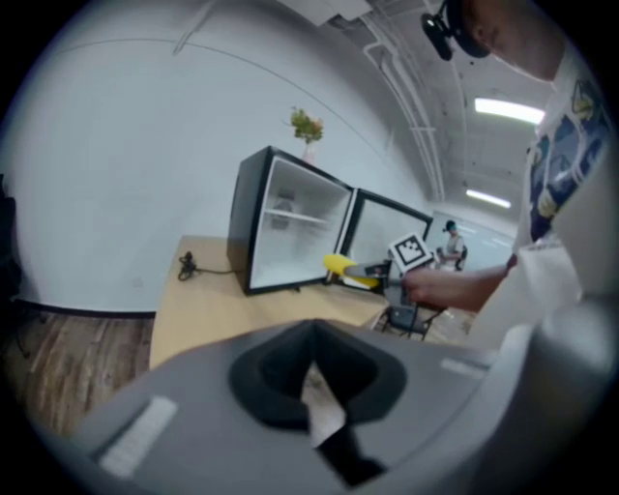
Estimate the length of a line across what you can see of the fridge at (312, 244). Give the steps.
Real size: about 46.9 cm
Endpoints: (294, 287), (341, 181)
Apparent size = sqrt((341 - 294)^2 + (287 - 181)^2) = 116 px
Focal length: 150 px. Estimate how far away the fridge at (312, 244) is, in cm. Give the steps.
Distance = focal length * real size / apparent size = 150 * 46.9 / 116 = 60.6 cm
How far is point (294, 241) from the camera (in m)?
0.77
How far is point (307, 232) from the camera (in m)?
0.79
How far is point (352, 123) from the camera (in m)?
1.36
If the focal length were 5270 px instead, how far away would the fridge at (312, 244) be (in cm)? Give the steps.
Distance = focal length * real size / apparent size = 5270 * 46.9 / 116 = 2130.7 cm
